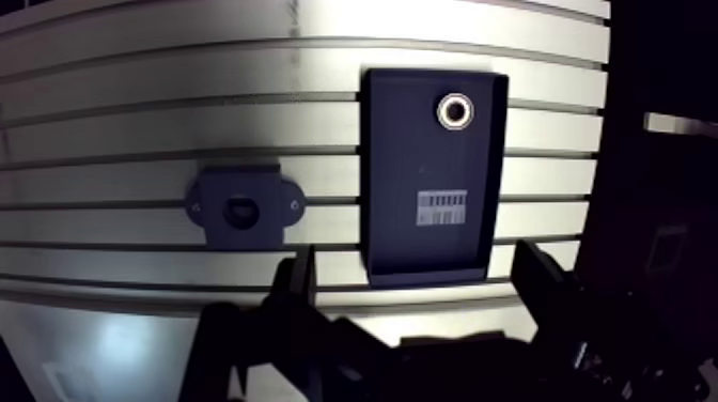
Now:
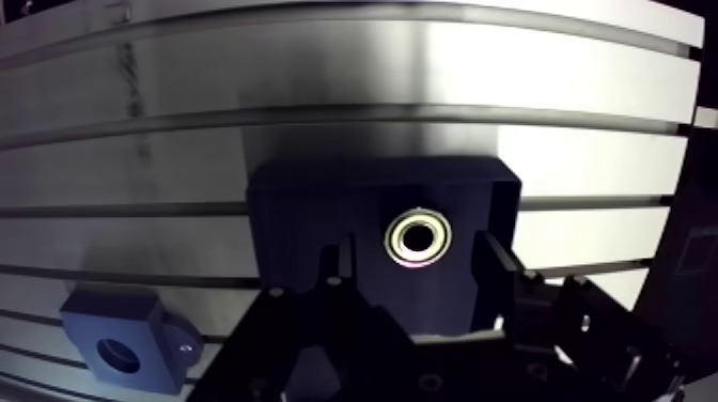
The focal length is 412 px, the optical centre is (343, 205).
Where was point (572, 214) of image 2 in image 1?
[539, 112]
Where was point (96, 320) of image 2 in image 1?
[233, 177]
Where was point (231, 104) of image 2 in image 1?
[354, 34]
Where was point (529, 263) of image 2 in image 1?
[517, 143]
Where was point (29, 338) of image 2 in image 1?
[133, 228]
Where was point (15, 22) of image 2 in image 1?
out of view
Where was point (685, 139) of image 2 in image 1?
[605, 73]
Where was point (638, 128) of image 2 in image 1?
[573, 65]
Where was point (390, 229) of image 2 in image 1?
[440, 106]
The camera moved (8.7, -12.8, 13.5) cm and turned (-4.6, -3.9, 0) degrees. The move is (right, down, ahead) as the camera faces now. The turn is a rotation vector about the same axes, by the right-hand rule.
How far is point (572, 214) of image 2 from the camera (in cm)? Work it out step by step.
Same point in image 1: (539, 112)
Lens distortion: too large to triangulate
Estimated depth ≈ 21.7 cm
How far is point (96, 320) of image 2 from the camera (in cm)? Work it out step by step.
Same point in image 1: (233, 177)
Lens distortion: too large to triangulate
Estimated depth ≈ 22.5 cm
